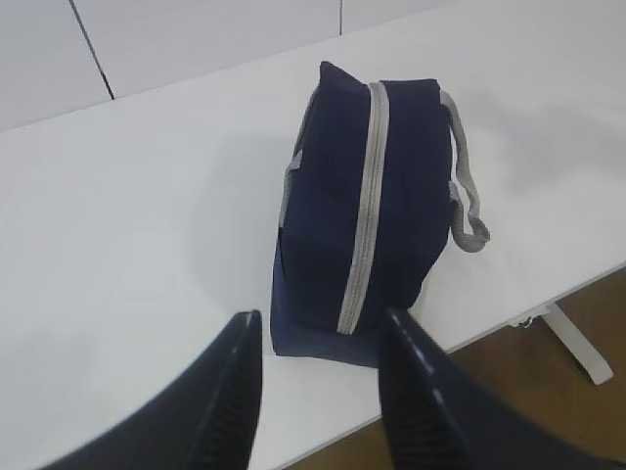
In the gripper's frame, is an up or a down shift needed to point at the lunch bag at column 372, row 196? Go down.
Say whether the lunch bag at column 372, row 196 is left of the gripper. No.
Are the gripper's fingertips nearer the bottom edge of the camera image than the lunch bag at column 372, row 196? Yes.
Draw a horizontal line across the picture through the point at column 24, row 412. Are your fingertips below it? No.
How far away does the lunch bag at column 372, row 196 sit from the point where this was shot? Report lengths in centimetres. That's 36 cm.
